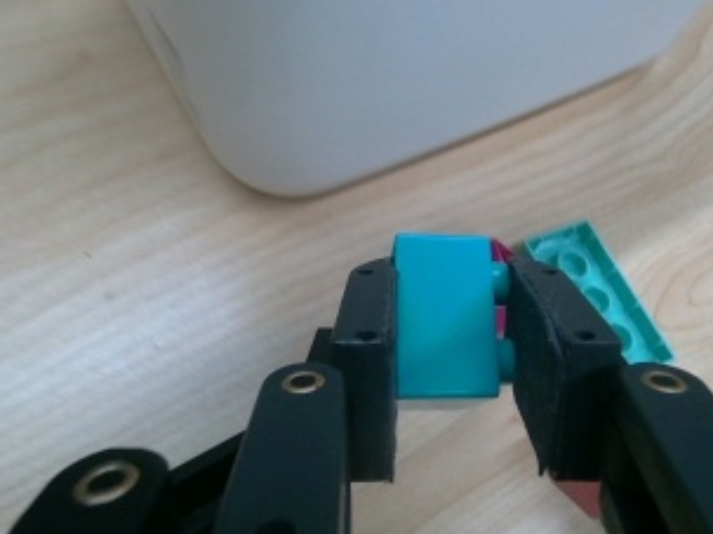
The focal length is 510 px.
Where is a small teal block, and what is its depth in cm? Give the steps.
Position in the image: (570, 248)
Opposite edges: (552, 232), (671, 359)
Apparent size = √((671 - 552)² + (359 - 232)²) = 174 px
Actual size ≈ 6.5 cm
Depth = focal length × actual size / apparent size = 510 × 6.5 / 174 = 19.1 cm
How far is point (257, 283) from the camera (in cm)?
18.7
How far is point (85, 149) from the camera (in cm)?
20.0
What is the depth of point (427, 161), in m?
0.224
